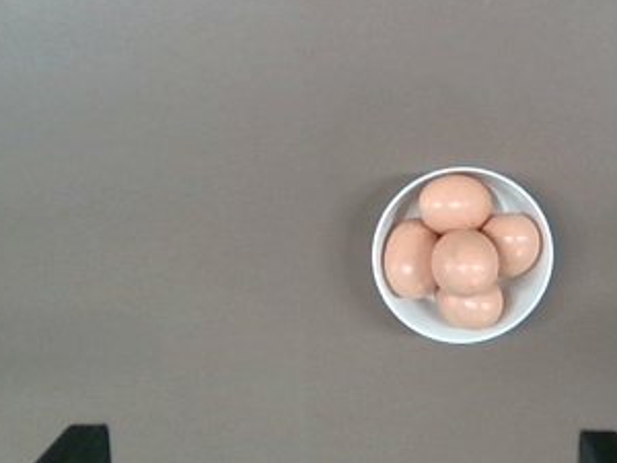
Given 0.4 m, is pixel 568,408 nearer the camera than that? No.
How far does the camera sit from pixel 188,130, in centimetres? 56.6 cm.
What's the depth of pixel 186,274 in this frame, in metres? 0.591 m.
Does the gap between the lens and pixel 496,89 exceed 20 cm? Yes.
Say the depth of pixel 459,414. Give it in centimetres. 58.7 cm.
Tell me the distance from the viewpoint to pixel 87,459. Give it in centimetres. 14.8 cm.
